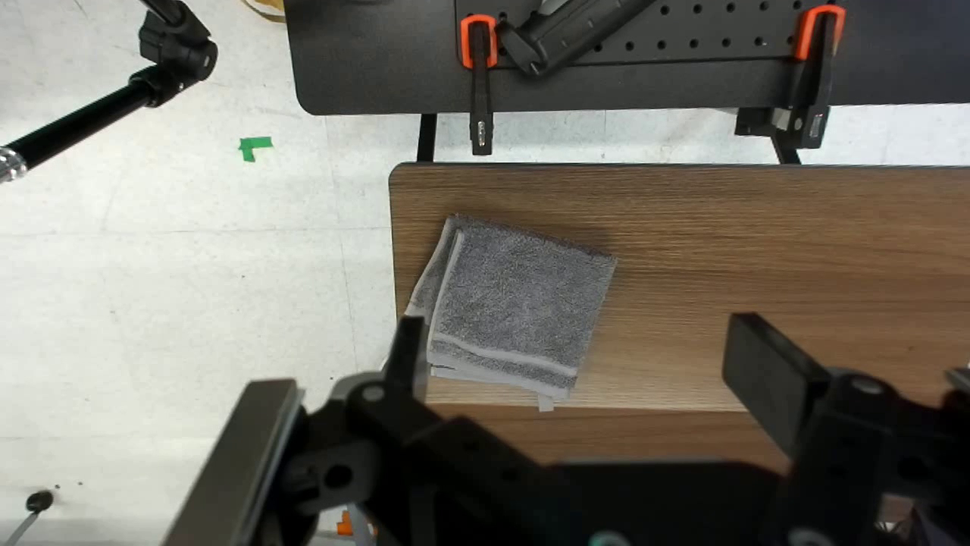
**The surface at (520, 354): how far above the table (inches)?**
1.6 inches.

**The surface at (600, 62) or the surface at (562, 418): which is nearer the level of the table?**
The surface at (562, 418).

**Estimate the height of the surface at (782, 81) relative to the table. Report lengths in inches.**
1.3 inches.

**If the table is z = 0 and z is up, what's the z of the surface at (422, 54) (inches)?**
1.1 inches.

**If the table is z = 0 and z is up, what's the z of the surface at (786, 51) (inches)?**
1.5 inches.

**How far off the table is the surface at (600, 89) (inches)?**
1.2 inches.

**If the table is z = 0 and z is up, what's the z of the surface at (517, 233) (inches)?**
0.8 inches.

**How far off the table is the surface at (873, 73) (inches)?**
0.8 inches.

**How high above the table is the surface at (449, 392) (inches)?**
0.0 inches.

